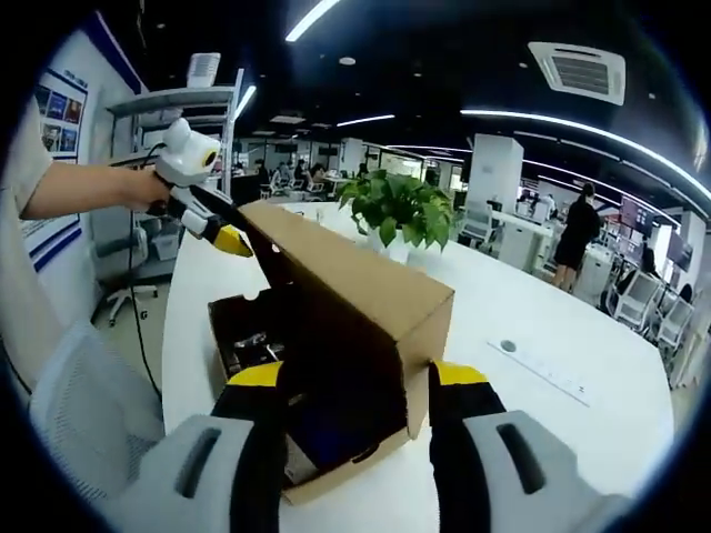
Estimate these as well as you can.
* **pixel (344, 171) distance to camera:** 571.2 cm
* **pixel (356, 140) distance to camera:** 551.9 cm
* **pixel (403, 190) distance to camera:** 60.4 cm
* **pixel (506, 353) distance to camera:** 37.6 cm
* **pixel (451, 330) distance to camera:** 45.0 cm
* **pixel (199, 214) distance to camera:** 21.8 cm
